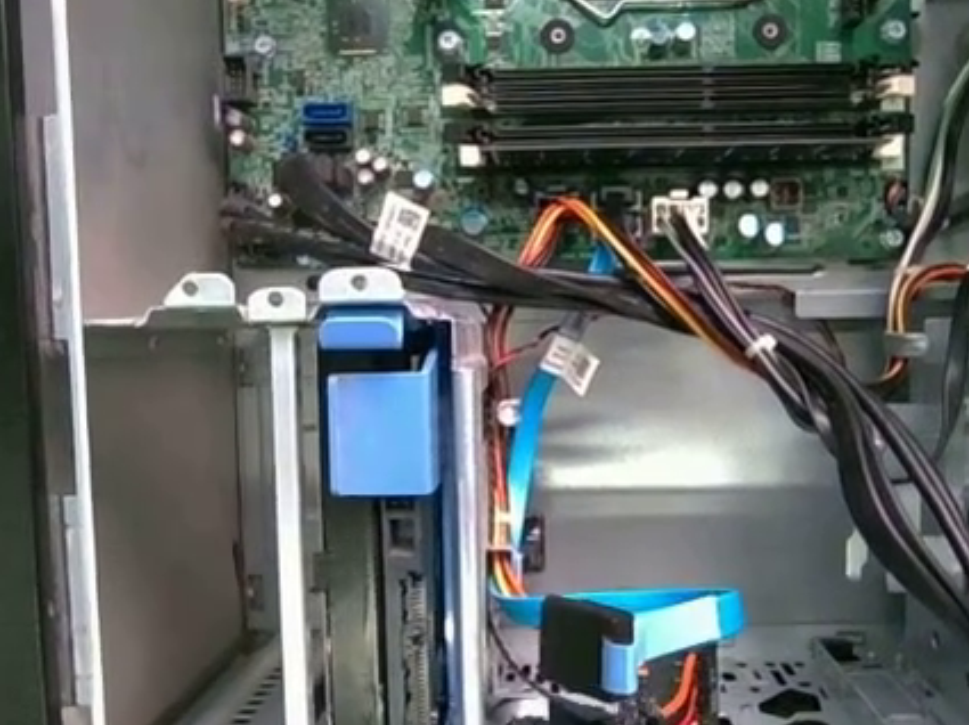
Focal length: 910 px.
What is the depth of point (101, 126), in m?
0.239
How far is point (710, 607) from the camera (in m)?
0.181
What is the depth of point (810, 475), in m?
0.346
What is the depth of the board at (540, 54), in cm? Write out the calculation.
True span ≈ 23.9 cm
Endpoints: (231, 54), (910, 54)
Span in pixels = 910 − 231 = 679 px
Depth = focal length × true span ÷ span in pixels = 910 × 23.9 ÷ 679 = 32.0 cm
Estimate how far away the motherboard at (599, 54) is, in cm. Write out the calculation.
True span ≈ 24.1 cm
Endpoints: (226, 54), (910, 54)
Span in pixels = 910 − 226 = 684 px
Depth = focal length × true span ÷ span in pixels = 910 × 24.1 ÷ 684 = 32.1 cm
